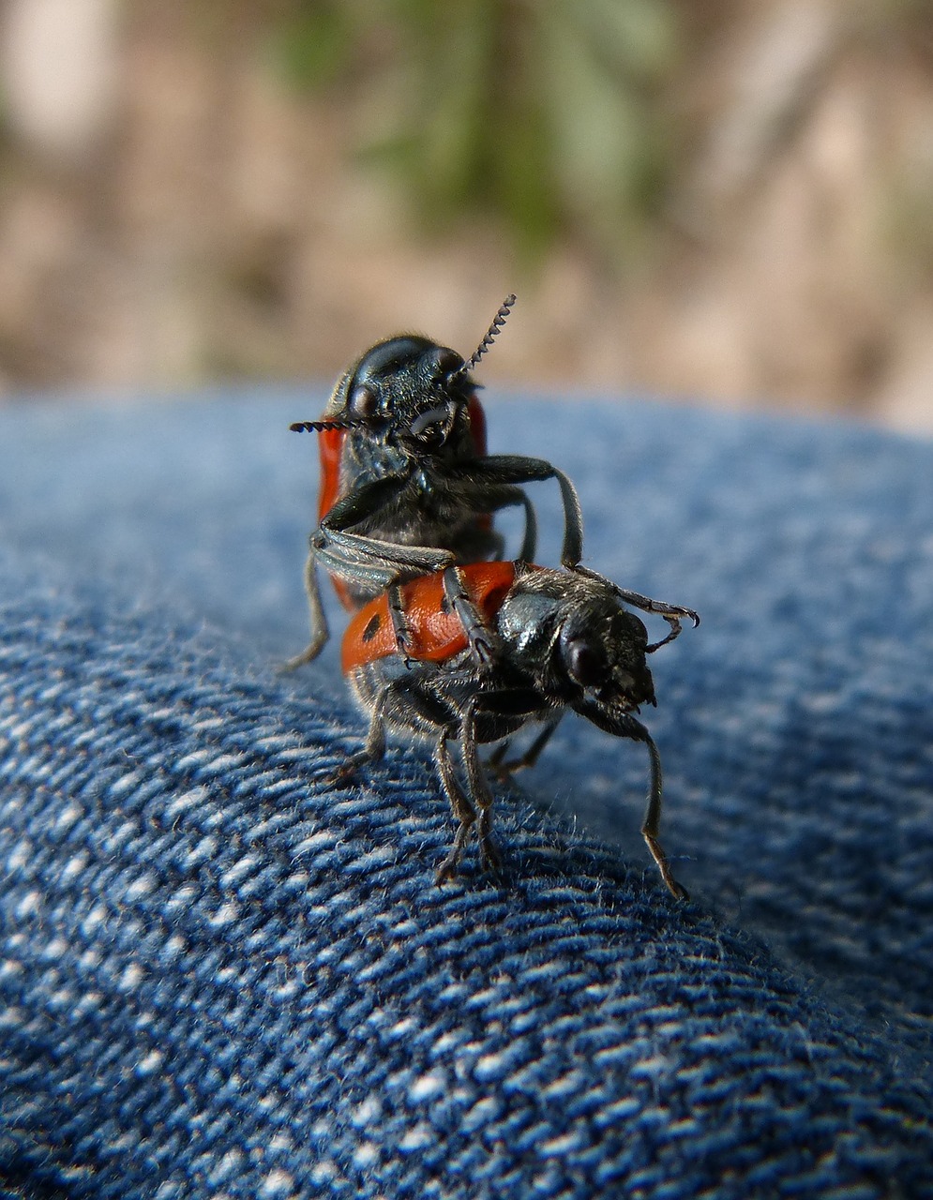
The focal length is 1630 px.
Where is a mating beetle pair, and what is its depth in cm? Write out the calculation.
Pixel: (461, 585)
Edges: (355, 364), (672, 892)
Size in the image = sqrt((672 - 355)^2 + (892 - 364)^2) = 616 px
True size: about 1.3 cm
Distance = focal length * true size / size in the image = 1630 * 1.3 / 616 = 3.4 cm
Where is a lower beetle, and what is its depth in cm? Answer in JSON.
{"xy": [514, 688], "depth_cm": 3.3}
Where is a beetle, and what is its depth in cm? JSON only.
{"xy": [415, 479], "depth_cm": 3.8}
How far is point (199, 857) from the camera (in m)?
0.029
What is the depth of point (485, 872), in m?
0.029
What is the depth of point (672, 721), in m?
0.042
